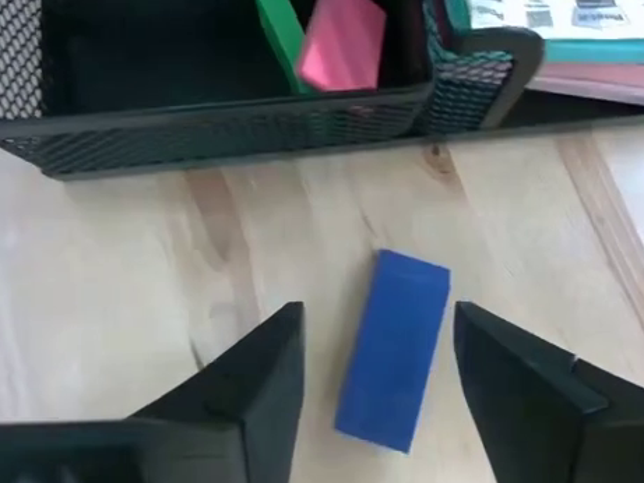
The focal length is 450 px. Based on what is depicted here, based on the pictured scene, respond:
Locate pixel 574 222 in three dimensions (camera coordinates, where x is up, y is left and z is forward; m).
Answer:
(0.005, -0.073, 0.127)

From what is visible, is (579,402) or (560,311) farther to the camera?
(560,311)

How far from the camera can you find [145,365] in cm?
12.4

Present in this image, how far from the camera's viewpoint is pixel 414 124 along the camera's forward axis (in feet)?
0.393

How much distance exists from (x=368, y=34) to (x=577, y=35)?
0.175 ft

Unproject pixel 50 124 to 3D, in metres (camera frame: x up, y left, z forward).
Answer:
(0.025, 0.057, 0.098)

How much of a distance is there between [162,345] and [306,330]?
0.039 metres

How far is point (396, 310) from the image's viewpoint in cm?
11.8

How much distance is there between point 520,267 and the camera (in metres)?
0.125

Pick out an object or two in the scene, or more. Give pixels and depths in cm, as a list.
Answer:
- small blue block (394, 348): 11.6 cm

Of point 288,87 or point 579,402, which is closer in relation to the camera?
point 579,402

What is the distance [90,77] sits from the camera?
13.5cm

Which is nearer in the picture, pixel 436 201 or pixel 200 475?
pixel 200 475

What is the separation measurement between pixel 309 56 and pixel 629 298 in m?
0.109

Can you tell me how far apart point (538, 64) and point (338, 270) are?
0.231ft

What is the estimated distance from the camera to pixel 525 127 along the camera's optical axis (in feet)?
0.424

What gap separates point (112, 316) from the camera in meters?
0.126

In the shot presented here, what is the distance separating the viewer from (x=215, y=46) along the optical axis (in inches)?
5.36
